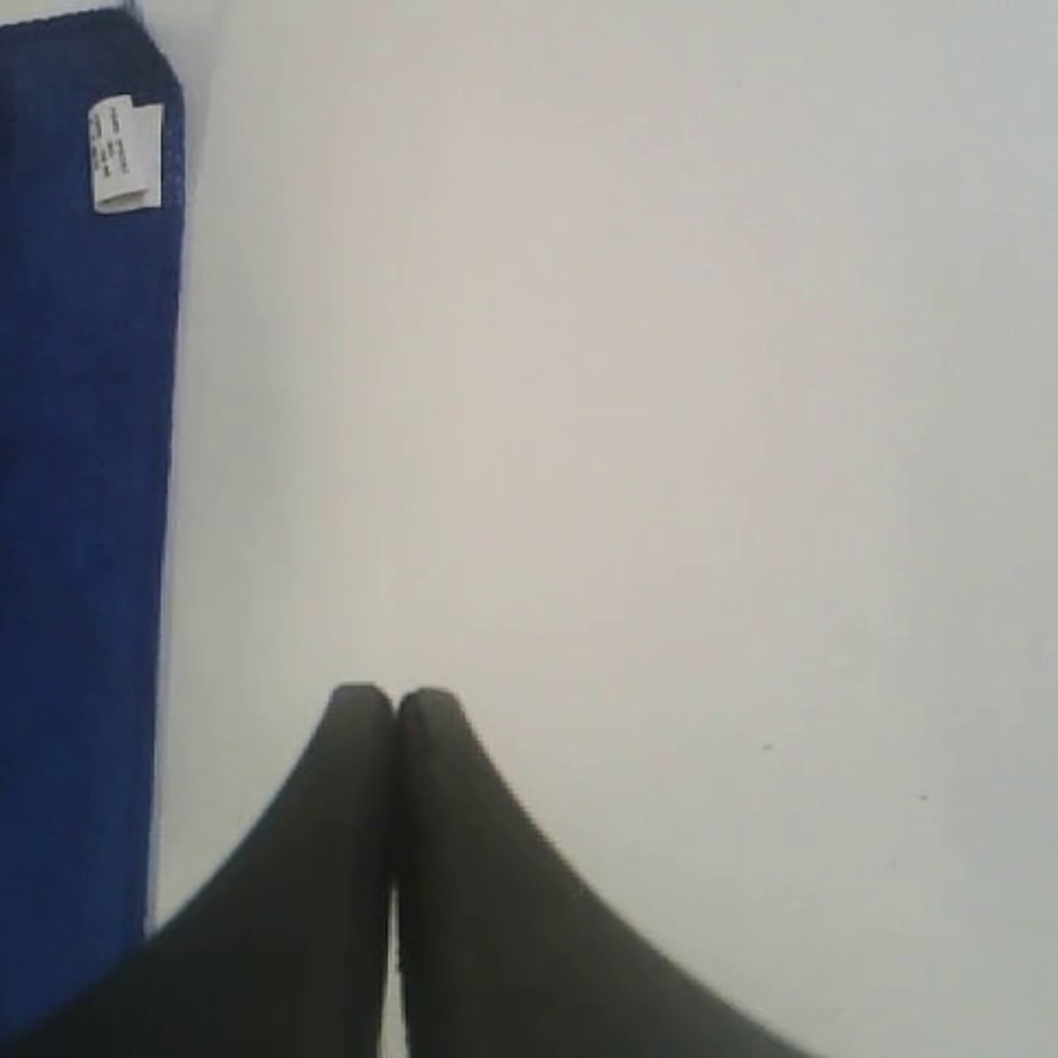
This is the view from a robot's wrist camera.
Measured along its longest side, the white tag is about 3.0 cm.
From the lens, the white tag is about 27.6 cm away.
